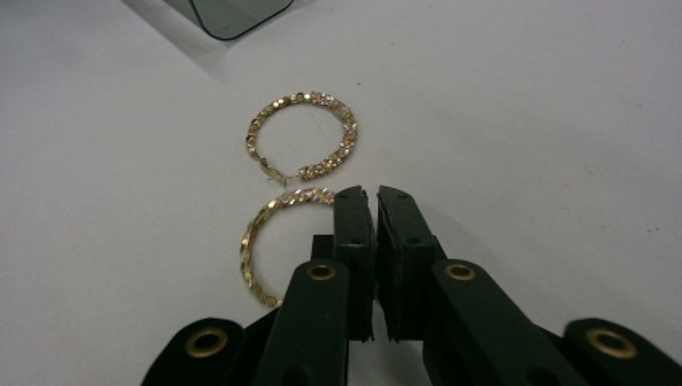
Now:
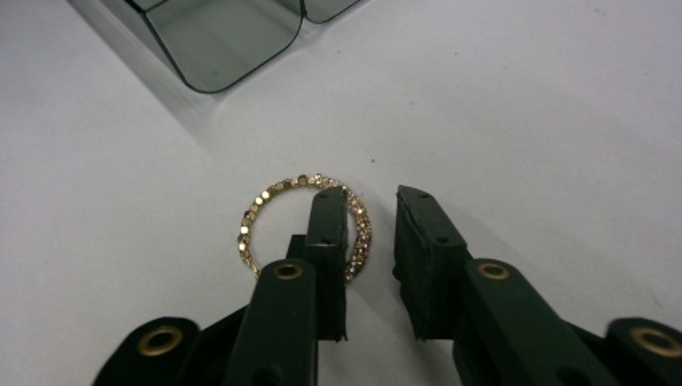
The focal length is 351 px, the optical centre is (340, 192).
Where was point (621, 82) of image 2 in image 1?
[566, 25]
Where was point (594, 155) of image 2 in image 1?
[542, 76]
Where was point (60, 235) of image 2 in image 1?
[97, 146]
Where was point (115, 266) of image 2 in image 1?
[144, 165]
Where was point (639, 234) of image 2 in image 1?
[575, 128]
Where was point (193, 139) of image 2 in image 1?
[209, 75]
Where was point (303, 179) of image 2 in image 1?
[301, 98]
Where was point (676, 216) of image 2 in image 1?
[605, 115]
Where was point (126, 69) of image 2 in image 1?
[149, 28]
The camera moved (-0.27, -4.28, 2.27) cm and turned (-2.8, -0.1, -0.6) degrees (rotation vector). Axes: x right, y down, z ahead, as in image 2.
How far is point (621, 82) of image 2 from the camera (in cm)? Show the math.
Same point in image 1: (566, 25)
Lens distortion: small
Without the rotation = (566, 25) rotated by (2.8, 0.1, 0.6) degrees = (574, 6)
Shift in y = 6 − 82 = -76 px
Pixels from centre = 6 − 192 = -186 px
Depth = (focal length × move down − pixels from centre × move ahead) / shift = (351 × (-4.28) − (-186) × 2.27) / (-76) = (-1502.28 − (-422.22)) / (-76) = -1080.06 / (-76) = 14.2 cm
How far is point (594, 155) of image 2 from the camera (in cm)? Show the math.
Same point in image 1: (542, 76)
Lens distortion: small
Without the rotation = (542, 76) rotated by (2.8, 0.1, 0.6) degrees = (548, 59)
Shift in y = 59 − 155 = -96 px
Pixels from centre = 59 − 192 = -133 px
Depth = (focal length × move down − pixels from centre × move ahead) / shift = (351 × (-4.28) − (-133) × 2.27) / (-96) = (-1502.28 − (-301.91)) / (-96) = -1200.37 / (-96) = 12.5 cm
